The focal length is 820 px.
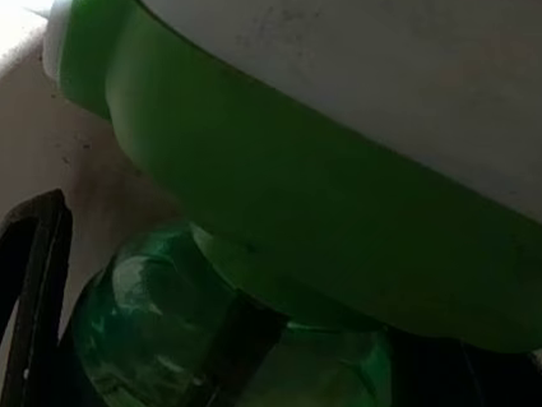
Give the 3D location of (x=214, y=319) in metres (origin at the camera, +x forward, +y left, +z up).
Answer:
(0.100, 0.007, -0.014)

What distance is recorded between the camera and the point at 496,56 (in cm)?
7.9

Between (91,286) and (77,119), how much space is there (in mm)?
31

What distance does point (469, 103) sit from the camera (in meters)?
0.079

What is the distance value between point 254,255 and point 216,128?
0.80 inches

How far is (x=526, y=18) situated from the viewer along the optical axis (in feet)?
0.262

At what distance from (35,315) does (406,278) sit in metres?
0.046

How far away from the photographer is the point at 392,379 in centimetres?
10.8

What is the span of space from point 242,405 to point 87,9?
49 mm

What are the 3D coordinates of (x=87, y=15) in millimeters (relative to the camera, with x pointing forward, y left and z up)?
(82, 19, 19)

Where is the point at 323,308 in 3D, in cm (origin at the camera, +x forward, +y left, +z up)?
(9.6, -0.5, -1.2)

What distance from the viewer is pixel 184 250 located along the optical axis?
10.6 centimetres

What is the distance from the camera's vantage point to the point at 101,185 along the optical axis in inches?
5.20

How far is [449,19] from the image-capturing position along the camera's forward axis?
0.079 m

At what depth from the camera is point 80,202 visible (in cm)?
13.3

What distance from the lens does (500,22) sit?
0.079m

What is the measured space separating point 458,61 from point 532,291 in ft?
0.079

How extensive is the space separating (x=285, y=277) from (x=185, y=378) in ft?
0.058
